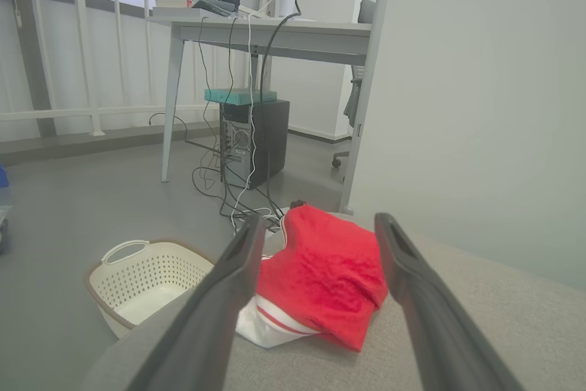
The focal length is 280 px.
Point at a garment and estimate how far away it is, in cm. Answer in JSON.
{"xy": [320, 273], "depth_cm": 26.0}
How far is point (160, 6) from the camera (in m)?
1.064
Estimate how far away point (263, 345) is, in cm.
25.5
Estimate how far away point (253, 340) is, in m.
0.258
